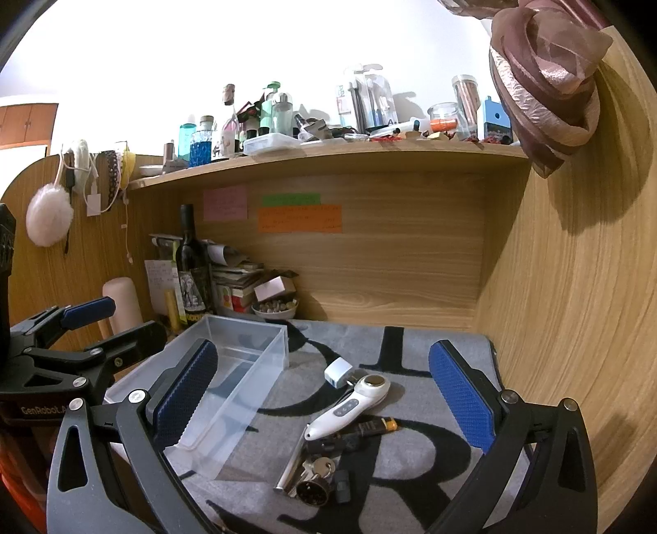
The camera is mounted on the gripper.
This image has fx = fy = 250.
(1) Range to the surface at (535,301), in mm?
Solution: 242 mm
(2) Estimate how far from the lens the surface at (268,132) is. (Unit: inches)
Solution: 16.8 in
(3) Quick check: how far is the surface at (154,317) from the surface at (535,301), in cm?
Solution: 79.9 cm
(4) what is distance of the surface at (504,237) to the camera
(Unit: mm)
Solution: 356 mm
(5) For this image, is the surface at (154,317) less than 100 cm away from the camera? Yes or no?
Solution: yes
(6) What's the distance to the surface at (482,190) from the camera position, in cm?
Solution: 43.7 cm
